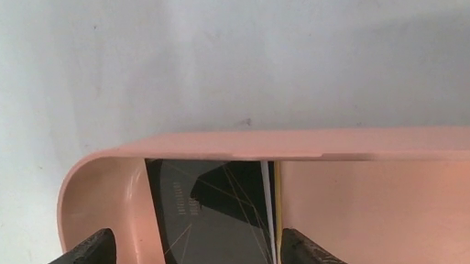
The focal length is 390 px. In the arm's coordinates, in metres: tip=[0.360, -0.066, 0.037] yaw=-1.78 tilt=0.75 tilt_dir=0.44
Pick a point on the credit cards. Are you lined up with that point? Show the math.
Credit cards: at (219, 217)
Where the gripper would land, going straight down: (218, 221)
Offset right in the image ≈ 0.000 m
Offset up in the image ≈ 0.002 m
Image right, in the arm's axes = (cos(yaw), sin(yaw)) = (cos(-1.78), sin(-1.78)) = (-0.208, -0.978)
Image up, in the arm's axes = (-sin(yaw), cos(yaw)) = (0.978, -0.208)
Move = offset right * image right + offset up * image up = 0.000 * (-0.208, -0.978) + 0.002 * (0.978, -0.208) = (0.002, 0.000) m
New position = tip + move = (0.360, -0.066) + (0.002, 0.000) = (0.362, -0.066) m
Length of the move = sqrt(0.002^2 + 0.000^2) = 0.002 m
Lined up (within 0.02 m)? 0.002 < 0.02, so yes
